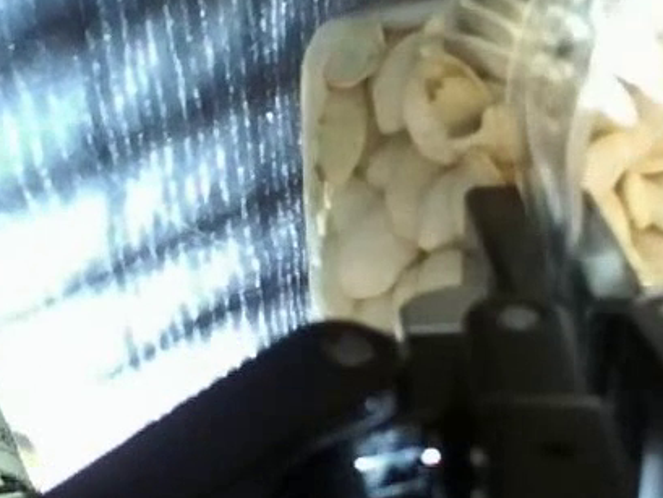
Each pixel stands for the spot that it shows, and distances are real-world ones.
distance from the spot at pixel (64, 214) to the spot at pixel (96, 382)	8.1 centimetres
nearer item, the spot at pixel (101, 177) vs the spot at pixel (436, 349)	the spot at pixel (436, 349)
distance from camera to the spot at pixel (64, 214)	36.3 centimetres
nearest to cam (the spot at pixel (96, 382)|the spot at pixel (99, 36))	the spot at pixel (99, 36)
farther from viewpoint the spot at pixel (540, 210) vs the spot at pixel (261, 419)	the spot at pixel (540, 210)
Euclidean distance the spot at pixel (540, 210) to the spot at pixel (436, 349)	3.3 centimetres
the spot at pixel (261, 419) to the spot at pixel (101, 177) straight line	26.1 centimetres
